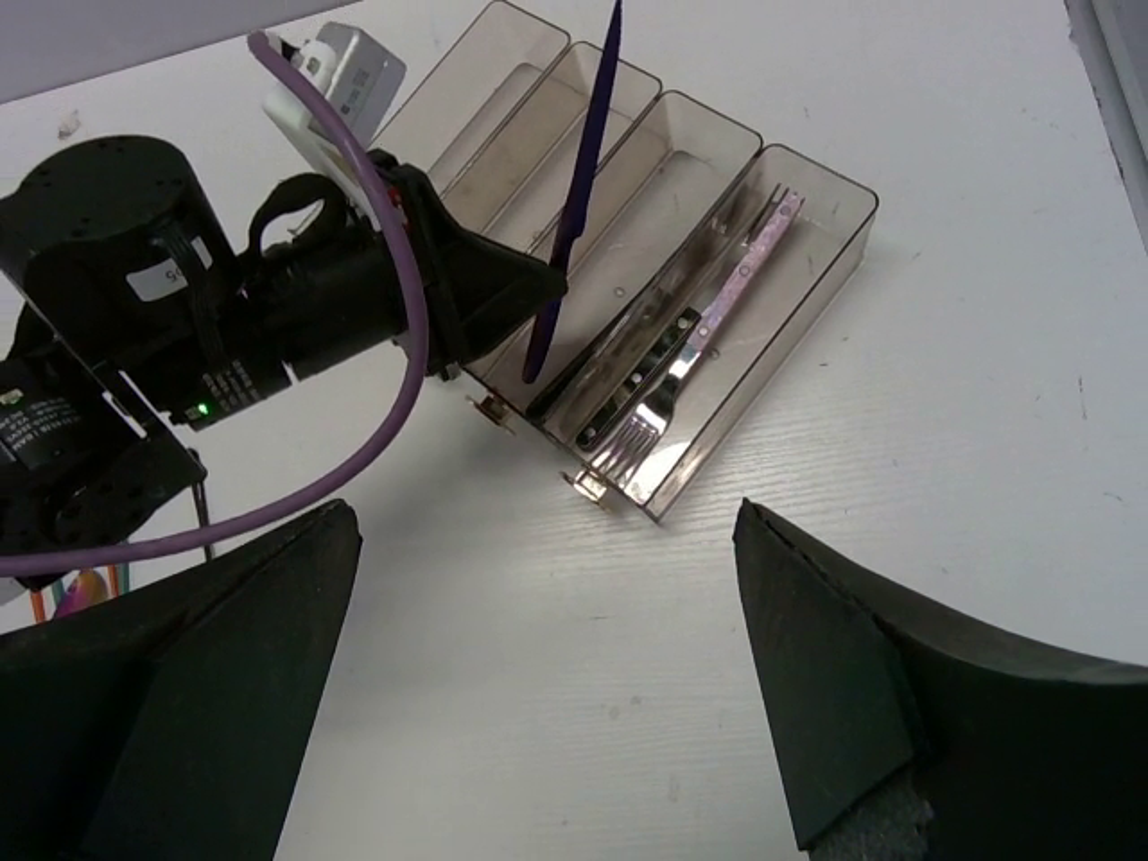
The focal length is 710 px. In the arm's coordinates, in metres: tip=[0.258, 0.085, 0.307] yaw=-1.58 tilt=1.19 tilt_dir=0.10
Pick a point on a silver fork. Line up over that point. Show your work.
Silver fork: at (639, 434)
Going straight down, the gripper lands at: (690, 606)
Offset right in the image ≈ -0.027 m
Offset up in the image ≈ 0.107 m
Image right, in the arm's axes = (cos(yaw), sin(yaw)) = (cos(-1.58), sin(-1.58)) = (-0.009, -1.000)
Image up, in the arm's axes = (-sin(yaw), cos(yaw)) = (1.000, -0.009)
Move = offset right × image right + offset up × image up = -0.027 × (-0.009, -1.000) + 0.107 × (1.000, -0.009) = (0.107, 0.026) m
Target = tip + move = (0.258, 0.085) + (0.107, 0.026) = (0.365, 0.111) m
Distance to move = √(0.107² + 0.026²) = 0.110 m
Already lined up (within 0.02 m)? 0.110 ≥ 0.02, so no
